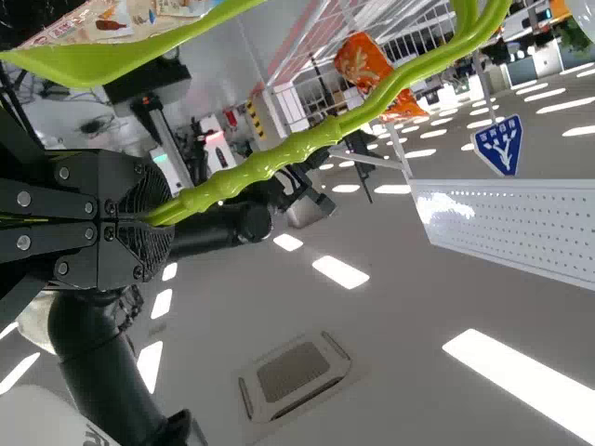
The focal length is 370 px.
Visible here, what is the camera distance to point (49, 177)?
0.450 feet

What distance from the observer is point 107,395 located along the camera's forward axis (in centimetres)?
43.8

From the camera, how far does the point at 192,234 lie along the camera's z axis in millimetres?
586
